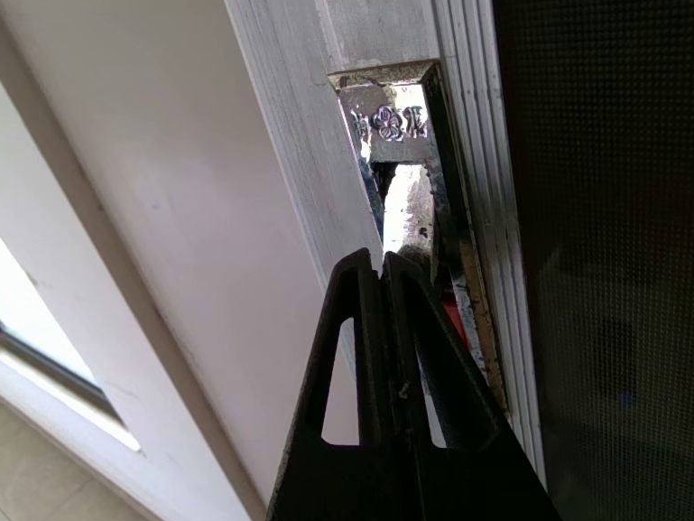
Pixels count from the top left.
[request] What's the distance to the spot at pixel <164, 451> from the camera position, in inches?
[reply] Around 50.4 in.
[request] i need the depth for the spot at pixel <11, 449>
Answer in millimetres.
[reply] Its depth is about 2397 mm.
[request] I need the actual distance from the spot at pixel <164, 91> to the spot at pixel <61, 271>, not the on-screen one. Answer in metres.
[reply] Roughly 0.580 m.
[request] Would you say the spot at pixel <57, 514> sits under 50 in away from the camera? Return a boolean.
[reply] False
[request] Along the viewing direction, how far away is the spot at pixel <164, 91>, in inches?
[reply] Its depth is about 21.8 in.
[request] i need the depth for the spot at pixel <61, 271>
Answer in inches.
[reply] I'd estimate 39.4 in.
